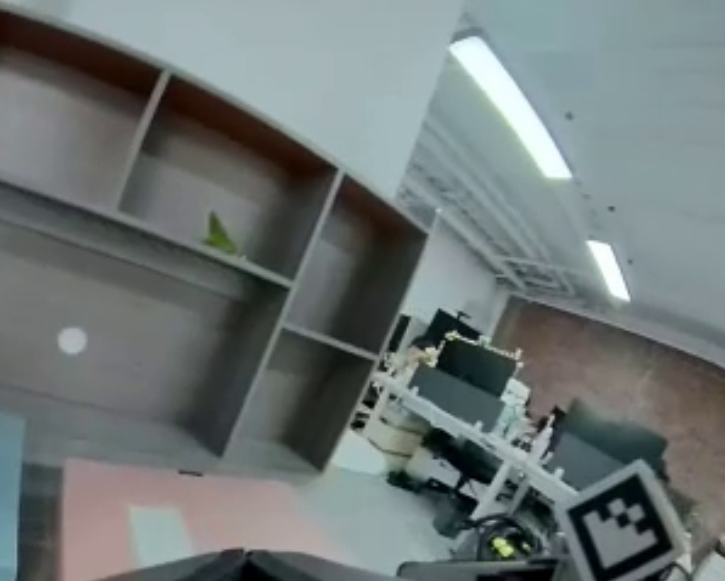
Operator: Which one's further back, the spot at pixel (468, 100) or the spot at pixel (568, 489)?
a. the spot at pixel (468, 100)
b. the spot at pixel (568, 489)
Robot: a
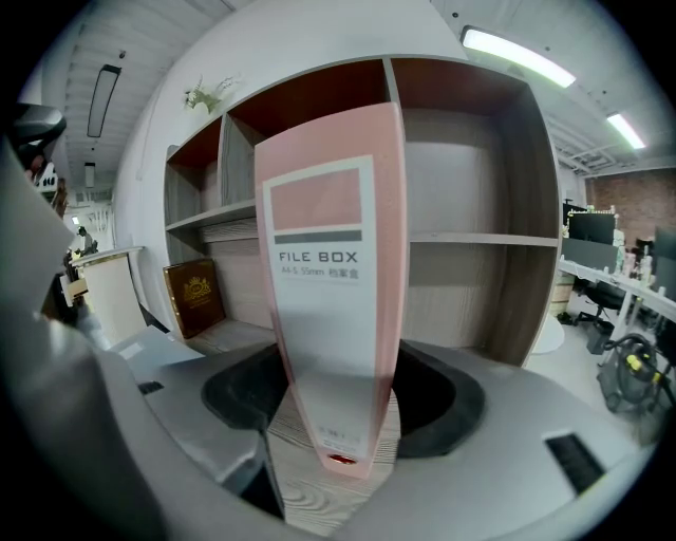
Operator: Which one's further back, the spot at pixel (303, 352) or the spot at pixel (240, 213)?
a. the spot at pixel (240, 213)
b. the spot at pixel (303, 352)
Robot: a
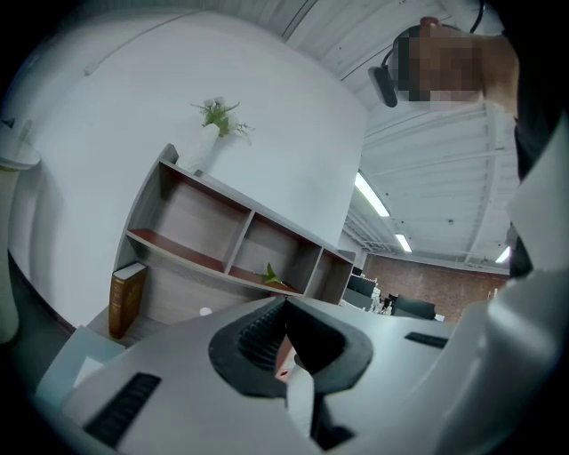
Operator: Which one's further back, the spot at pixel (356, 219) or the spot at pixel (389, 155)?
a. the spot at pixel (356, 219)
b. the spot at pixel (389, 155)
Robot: a
